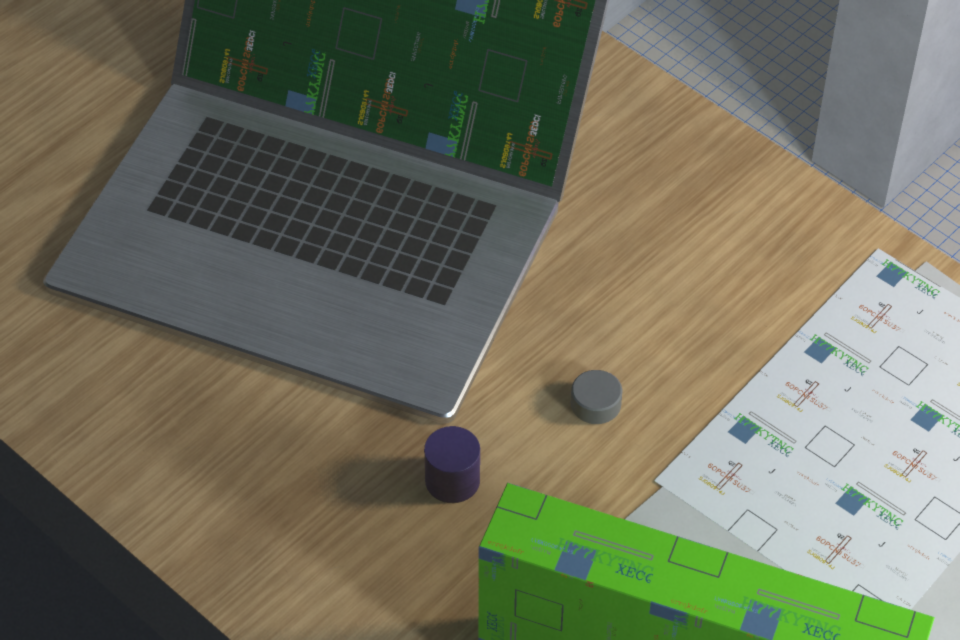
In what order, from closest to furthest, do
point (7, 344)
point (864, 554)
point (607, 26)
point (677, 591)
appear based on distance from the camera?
point (677, 591), point (864, 554), point (7, 344), point (607, 26)

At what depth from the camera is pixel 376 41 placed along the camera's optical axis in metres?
1.919

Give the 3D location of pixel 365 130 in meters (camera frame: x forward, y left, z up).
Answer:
(1.944, 0.096, 0.158)

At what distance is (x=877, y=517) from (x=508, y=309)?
1.100 feet

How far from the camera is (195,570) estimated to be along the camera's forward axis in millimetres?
1707

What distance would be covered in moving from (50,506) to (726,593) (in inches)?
21.99

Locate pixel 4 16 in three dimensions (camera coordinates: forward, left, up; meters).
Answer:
(2.053, 0.420, 0.268)

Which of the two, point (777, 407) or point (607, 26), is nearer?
point (777, 407)

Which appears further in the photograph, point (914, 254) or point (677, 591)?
point (914, 254)

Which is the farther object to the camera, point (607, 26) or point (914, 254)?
point (607, 26)

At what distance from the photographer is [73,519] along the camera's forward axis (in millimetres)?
1071

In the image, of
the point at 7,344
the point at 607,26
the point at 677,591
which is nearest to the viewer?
the point at 677,591

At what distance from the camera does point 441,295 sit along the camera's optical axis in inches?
72.70

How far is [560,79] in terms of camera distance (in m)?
1.879

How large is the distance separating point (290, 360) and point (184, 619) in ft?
2.548

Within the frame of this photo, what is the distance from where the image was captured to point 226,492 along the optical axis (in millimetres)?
1748

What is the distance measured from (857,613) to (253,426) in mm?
522

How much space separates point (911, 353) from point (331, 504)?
0.471m

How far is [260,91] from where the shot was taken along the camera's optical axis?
6.443 ft

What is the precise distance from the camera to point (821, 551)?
67.54 inches

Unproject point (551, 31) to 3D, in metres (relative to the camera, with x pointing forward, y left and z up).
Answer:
(1.870, -0.057, 0.232)

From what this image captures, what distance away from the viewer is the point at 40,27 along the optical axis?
2.045 m

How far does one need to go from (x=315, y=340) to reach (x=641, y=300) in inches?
10.35
